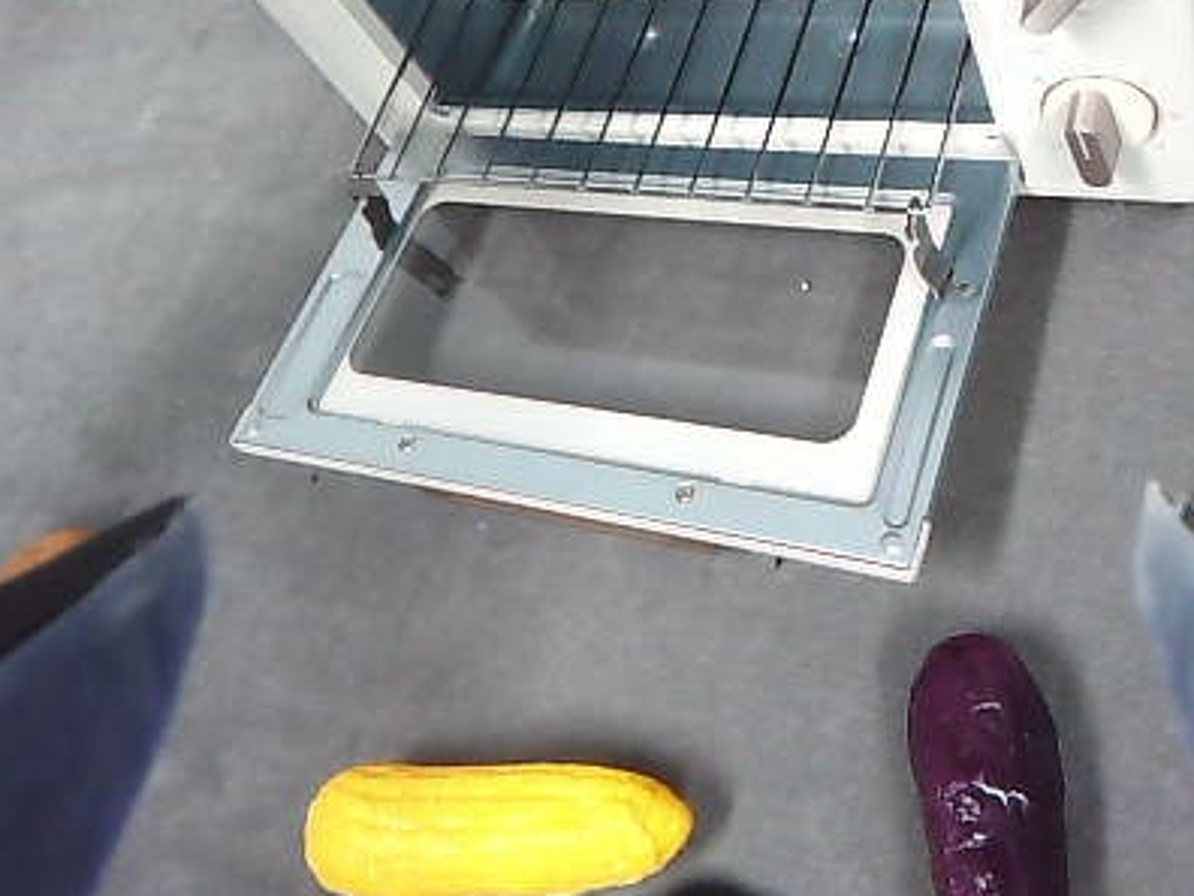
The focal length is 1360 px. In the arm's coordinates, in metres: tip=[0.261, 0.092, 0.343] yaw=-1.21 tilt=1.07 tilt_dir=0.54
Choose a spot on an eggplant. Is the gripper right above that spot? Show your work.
Eggplant: pixel (984, 755)
Where the gripper would land: below the image
Gap right in the image ≈ 0.000 m
Gap up in the image ≈ 0.071 m
Image right, in the arm's axes = (cos(yaw), sin(yaw)) = (cos(-1.21), sin(-1.21)) = (0.353, -0.936)
Image up, in the arm's axes = (-sin(yaw), cos(yaw)) = (0.936, 0.353)
Move = gap right × image right + gap up × image up = 0.000 × (0.353, -0.936) + 0.071 × (0.936, 0.353) = (0.066, 0.025) m
Target = tip + move = (0.261, 0.092) + (0.066, 0.025) = (0.327, 0.117) m
Length of the move = √(0.066² + 0.025²) = 0.071 m
Lined up (within 0.02 m)? 0.071 ≥ 0.02, so no
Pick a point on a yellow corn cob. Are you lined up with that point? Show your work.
Yellow corn cob: pixel (402, 834)
Where the gripper would land: below the image
Gap right in the image ≈ -0.188 m
Gap up in the image ≈ 0.066 m
Image right, in the arm's axes = (cos(yaw), sin(yaw)) = (cos(-1.21), sin(-1.21)) = (0.353, -0.936)
Image up, in the arm's axes = (-sin(yaw), cos(yaw)) = (0.936, 0.353)
Move = gap right × image right + gap up × image up = -0.188 × (0.353, -0.936) + 0.066 × (0.936, 0.353) = (-0.005, 0.199) m
Target = tip + move = (0.261, 0.092) + (-0.005, 0.199) = (0.256, 0.291) m
Length of the move = √((-0.005)² + 0.199²) = 0.199 m
Lined up (within 0.02 m)? 0.199 ≥ 0.02, so no
